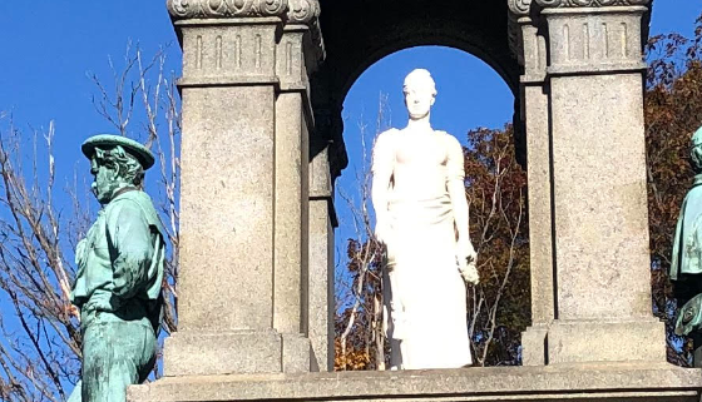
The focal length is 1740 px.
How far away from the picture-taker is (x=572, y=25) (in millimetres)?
9669

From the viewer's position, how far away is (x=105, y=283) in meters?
9.42

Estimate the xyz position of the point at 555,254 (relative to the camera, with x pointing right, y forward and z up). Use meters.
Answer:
(1.10, 9.32, -0.29)

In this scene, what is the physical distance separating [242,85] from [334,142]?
2.53 meters

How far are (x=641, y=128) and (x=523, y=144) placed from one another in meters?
2.82

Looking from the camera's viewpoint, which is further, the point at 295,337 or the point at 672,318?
the point at 672,318

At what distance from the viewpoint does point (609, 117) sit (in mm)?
9460

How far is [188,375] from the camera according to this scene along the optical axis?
9.06 meters

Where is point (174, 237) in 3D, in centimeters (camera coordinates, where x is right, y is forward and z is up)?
(-233, 2311, -48)

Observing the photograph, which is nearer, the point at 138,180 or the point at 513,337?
the point at 138,180

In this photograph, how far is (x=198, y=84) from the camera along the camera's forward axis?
966 centimetres

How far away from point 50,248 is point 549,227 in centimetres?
1474

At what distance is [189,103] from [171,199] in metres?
13.5

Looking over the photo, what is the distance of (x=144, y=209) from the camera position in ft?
31.4

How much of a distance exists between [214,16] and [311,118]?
3.56 feet

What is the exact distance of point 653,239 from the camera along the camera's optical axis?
2225cm

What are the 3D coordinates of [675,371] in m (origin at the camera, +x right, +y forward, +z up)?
(1.62, 8.61, -0.85)

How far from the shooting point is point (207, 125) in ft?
31.5

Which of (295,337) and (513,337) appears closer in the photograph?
(295,337)

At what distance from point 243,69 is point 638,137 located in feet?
7.27

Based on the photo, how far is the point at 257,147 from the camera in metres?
9.58
